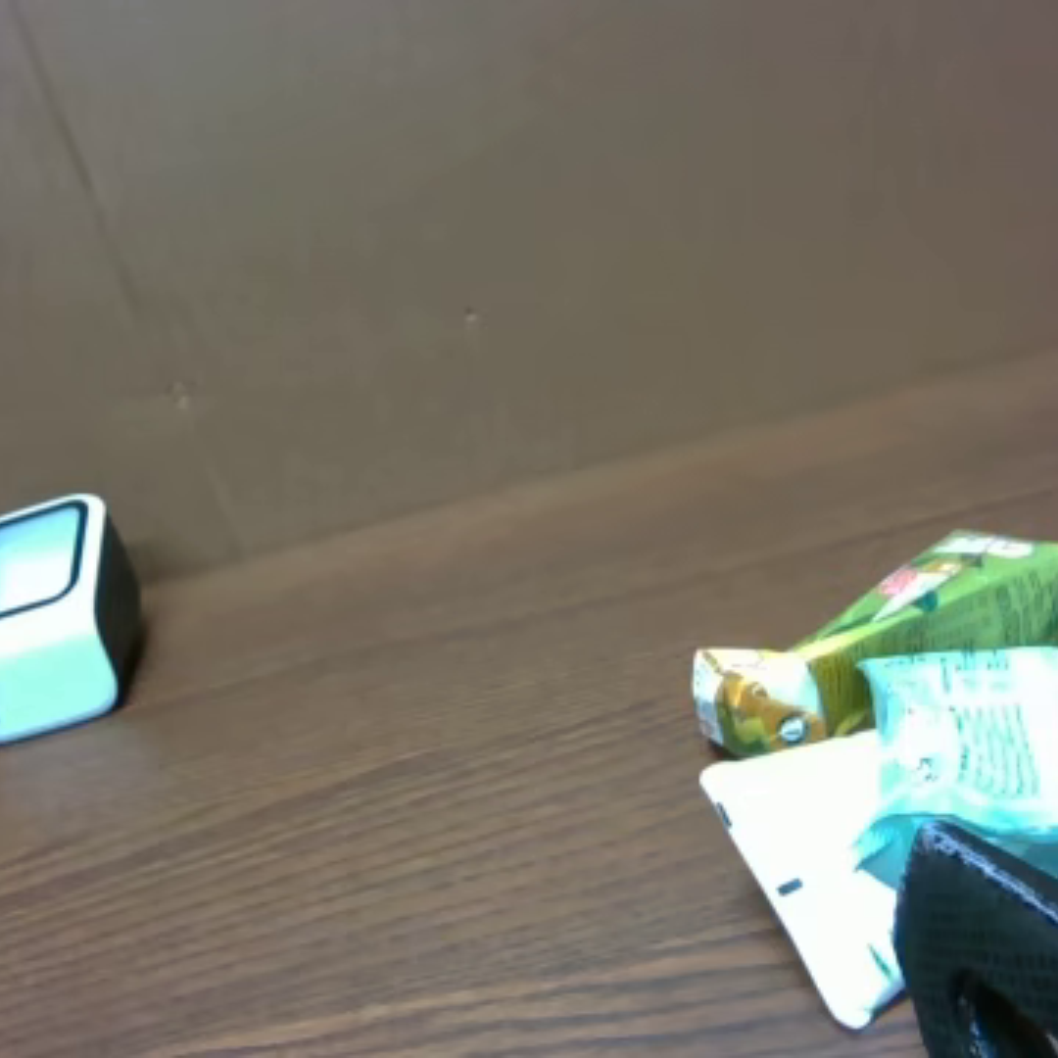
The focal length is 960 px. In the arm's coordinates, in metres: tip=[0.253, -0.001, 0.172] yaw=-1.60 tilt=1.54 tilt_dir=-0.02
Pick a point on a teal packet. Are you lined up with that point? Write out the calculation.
Teal packet: at (1038, 753)
Going straight down, the gripper lands: below the picture
Gap right in the picture ≈ 0.118 m
Gap up in the picture ≈ 0.110 m
Picture right, in the arm's axes = (cos(yaw), sin(yaw)) = (cos(-1.60), sin(-1.60)) = (-0.029, -1.000)
Picture up, in the arm's axes = (-sin(yaw), cos(yaw)) = (1.000, -0.029)
Move = gap right · picture right + gap up · picture up = 0.118 · (-0.029, -1.000) + 0.110 · (1.000, -0.029) = (0.107, -0.121) m
Goal = tip + move = (0.253, -0.001) + (0.107, -0.121) = (0.360, -0.122) m
Length of the move = √(0.107² + (-0.121)²) = 0.162 m
Lined up (within 0.02 m)? 0.162 ≥ 0.02, so no
